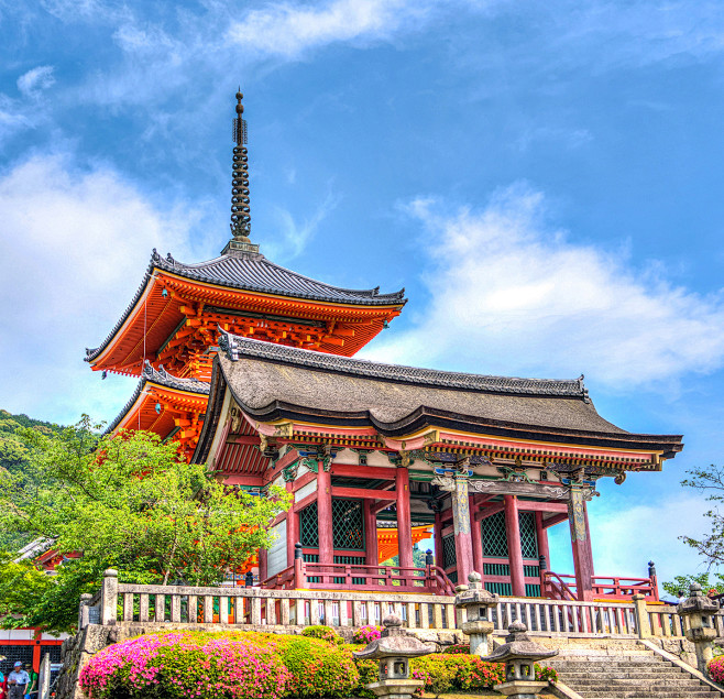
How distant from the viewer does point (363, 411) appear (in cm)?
2130

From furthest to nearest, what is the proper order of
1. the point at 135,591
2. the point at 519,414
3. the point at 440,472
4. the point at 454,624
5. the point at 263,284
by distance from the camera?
the point at 263,284, the point at 519,414, the point at 440,472, the point at 454,624, the point at 135,591

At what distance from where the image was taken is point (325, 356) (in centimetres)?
2684

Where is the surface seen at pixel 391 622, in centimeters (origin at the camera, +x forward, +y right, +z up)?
(1437, 46, -428)

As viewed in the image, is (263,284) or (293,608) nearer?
(293,608)

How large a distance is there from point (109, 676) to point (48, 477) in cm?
1018

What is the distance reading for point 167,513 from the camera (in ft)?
62.8

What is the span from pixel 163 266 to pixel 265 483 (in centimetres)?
1074

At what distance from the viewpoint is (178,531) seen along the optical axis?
18031 mm

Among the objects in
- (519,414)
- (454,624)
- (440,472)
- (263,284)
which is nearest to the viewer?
(454,624)

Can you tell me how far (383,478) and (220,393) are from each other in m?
4.86

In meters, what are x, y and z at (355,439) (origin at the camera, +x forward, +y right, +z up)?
(21.56, -0.14, -2.12)

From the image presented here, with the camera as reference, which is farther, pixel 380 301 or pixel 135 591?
pixel 380 301

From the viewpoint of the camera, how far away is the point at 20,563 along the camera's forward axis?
25844 millimetres

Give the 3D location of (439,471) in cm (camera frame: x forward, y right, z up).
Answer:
(2186, 185, -291)

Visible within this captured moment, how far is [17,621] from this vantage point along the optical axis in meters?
22.5

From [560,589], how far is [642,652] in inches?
152

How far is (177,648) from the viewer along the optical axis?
13.8m

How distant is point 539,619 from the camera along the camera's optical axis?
19.2 m

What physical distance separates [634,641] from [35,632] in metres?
19.4

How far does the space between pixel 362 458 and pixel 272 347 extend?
5.33m

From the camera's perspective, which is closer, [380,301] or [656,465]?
[656,465]

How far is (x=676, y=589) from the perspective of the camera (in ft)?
92.7
